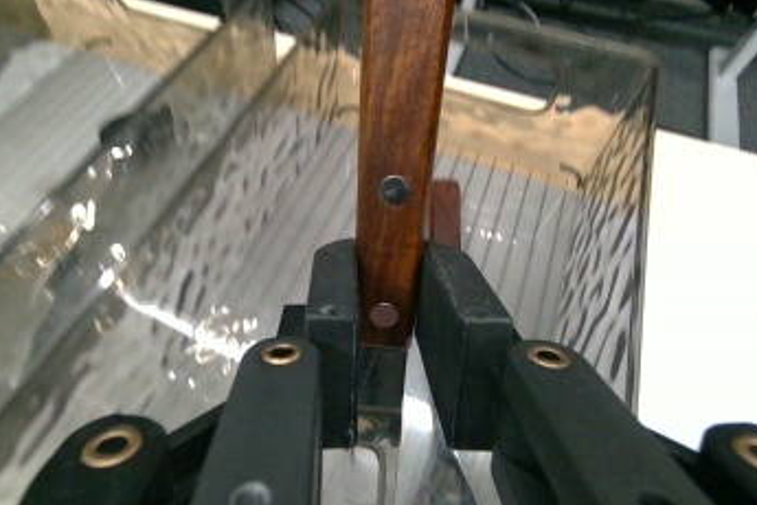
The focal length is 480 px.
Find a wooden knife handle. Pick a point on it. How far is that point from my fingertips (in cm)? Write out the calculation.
Where the fingertips would meet: pixel (377, 271), depth ≈ 11.2 cm
Wooden knife handle: pixel (409, 5), depth ≈ 7.5 cm
Forward = object depth - fingertip depth = 7.5 - 11.2 = -3.7 cm
Right of the fingertips ≈ 0.2 cm
Down from the fingertips ≈ -4.4 cm
Straight-line distance = √(forward² + right² + down²) = √((-3.7)² + 0.2² + (-4.4)²) = 5.8 cm
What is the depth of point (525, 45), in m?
0.225
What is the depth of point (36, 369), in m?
0.127
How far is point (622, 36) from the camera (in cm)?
147.3
